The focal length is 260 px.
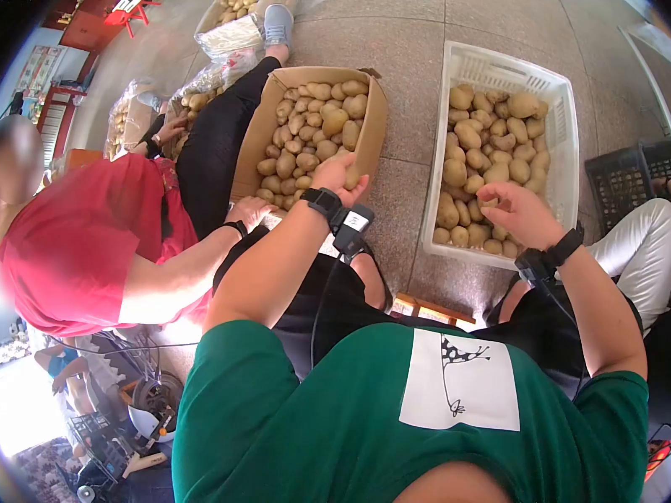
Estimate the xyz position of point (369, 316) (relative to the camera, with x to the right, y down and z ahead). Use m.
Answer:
(0.065, 0.124, 0.480)

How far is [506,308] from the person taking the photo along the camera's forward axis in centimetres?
54.4

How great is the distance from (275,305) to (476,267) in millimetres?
577

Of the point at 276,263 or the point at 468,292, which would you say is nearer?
the point at 276,263

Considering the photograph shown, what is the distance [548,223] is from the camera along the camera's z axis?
24.5cm

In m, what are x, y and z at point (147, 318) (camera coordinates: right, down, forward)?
(-0.292, 0.099, 0.311)

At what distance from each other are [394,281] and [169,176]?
0.64 metres

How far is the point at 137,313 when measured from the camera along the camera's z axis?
0.971 feet

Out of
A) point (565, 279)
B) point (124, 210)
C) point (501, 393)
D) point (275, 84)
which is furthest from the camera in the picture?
point (275, 84)

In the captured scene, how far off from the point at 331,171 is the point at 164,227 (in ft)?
1.12

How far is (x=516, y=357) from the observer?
0.23m

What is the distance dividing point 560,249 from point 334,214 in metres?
0.30

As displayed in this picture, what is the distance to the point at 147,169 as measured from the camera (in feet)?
1.31

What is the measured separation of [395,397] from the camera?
0.20 m

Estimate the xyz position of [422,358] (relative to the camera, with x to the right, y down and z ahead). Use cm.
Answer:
(9.1, 11.4, 24.6)

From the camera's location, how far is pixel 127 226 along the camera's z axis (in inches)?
12.31

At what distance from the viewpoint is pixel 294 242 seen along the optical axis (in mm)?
326

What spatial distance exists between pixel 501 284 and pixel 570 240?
1.594ft

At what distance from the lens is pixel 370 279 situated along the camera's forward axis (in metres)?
0.64

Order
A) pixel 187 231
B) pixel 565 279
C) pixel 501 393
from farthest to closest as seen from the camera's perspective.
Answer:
pixel 187 231, pixel 565 279, pixel 501 393

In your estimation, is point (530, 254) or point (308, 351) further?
point (308, 351)

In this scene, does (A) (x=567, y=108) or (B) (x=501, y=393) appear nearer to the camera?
(B) (x=501, y=393)

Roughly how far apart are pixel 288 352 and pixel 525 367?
1.043 feet
